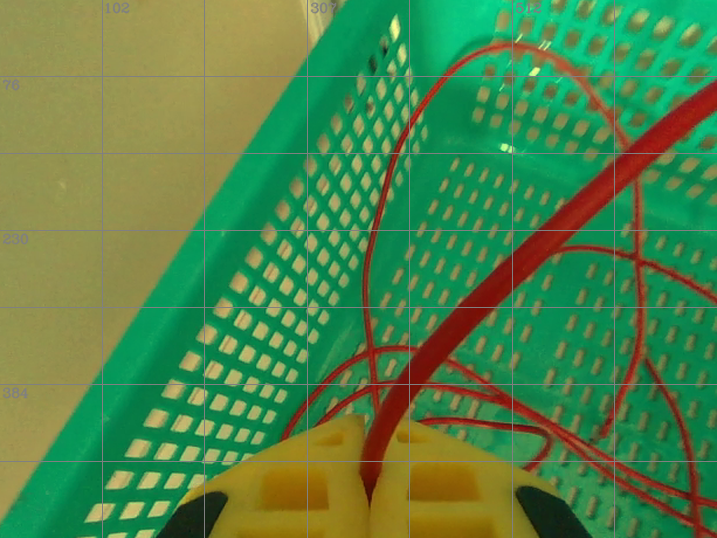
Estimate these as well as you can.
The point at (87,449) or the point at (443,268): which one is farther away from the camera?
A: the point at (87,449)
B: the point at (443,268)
B
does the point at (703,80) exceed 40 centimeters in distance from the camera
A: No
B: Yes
A
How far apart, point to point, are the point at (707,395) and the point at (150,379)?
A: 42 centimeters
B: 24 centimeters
B
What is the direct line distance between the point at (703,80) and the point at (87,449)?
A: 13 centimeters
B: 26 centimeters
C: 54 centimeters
B
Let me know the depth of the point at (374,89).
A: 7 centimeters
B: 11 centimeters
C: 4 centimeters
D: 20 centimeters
D
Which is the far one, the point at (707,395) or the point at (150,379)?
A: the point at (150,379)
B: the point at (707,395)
B
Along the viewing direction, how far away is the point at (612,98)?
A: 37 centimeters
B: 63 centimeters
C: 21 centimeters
C
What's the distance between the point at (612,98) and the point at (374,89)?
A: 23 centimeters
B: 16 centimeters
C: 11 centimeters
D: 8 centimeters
C
